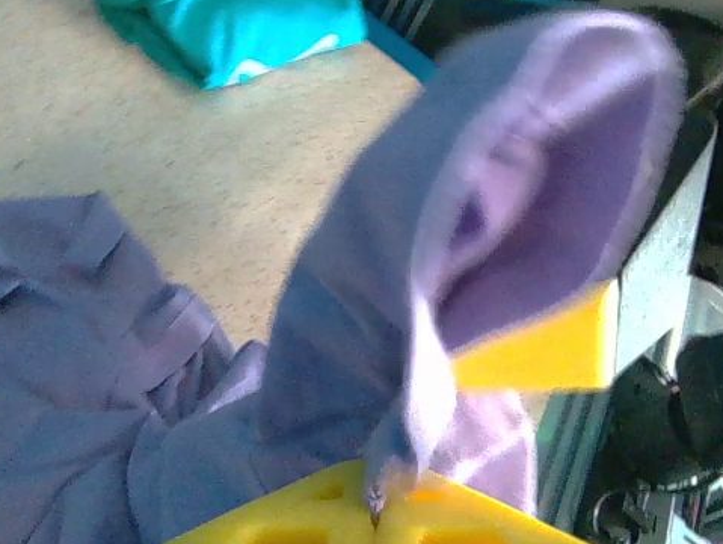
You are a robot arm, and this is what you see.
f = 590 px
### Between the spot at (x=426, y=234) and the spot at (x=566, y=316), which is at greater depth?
The spot at (x=566, y=316).

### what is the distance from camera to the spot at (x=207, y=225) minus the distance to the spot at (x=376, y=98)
-16.9 cm.

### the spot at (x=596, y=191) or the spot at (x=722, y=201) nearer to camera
The spot at (x=596, y=191).

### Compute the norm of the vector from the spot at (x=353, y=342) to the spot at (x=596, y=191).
4.3 cm.

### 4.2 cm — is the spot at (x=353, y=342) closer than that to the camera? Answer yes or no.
No.

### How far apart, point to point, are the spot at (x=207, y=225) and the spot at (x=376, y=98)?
25.8 cm.

